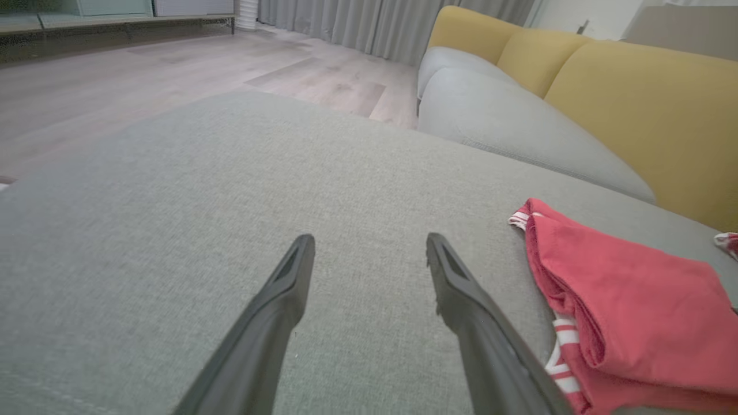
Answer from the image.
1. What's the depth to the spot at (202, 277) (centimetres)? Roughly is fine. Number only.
18
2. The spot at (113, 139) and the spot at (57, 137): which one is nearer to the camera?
spot at (113, 139)
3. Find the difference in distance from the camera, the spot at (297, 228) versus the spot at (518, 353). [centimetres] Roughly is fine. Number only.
16
